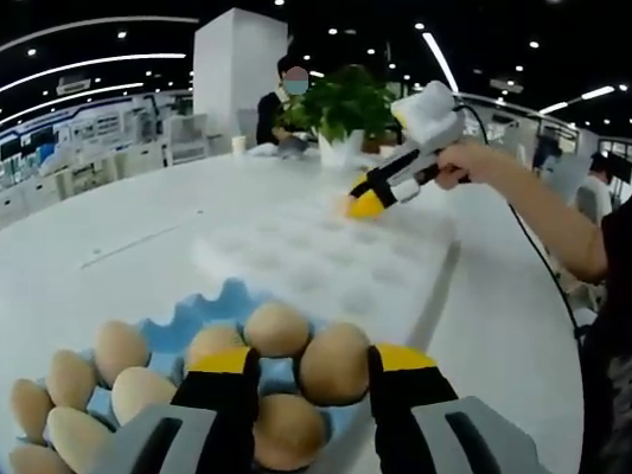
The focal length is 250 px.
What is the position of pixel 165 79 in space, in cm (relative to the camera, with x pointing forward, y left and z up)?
(421.6, 345.5, 362.6)

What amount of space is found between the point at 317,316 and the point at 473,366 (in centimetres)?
13.4

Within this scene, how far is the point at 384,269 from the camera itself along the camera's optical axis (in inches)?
8.87

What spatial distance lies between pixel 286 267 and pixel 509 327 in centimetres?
22.9

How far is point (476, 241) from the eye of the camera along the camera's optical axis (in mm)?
344

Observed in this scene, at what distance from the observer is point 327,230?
0.294 meters

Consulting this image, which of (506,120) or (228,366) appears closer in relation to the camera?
(228,366)

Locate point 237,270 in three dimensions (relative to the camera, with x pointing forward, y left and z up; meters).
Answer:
(0.209, 0.067, -0.029)

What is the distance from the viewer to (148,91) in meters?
4.236

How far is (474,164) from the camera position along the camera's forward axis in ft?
0.815

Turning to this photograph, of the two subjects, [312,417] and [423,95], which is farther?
[423,95]

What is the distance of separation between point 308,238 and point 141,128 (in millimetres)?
3275

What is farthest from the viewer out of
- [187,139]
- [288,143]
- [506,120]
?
[506,120]

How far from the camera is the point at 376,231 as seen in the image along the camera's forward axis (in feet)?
0.972

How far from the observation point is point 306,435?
0.258ft

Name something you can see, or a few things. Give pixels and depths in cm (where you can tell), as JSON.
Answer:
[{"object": "leafy potted plant", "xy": [348, 116], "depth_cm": 63.4}, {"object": "broad white round table", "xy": [72, 286]}, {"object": "seated person", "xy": [280, 106]}]

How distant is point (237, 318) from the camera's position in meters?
0.166

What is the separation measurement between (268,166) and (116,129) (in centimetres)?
614.5
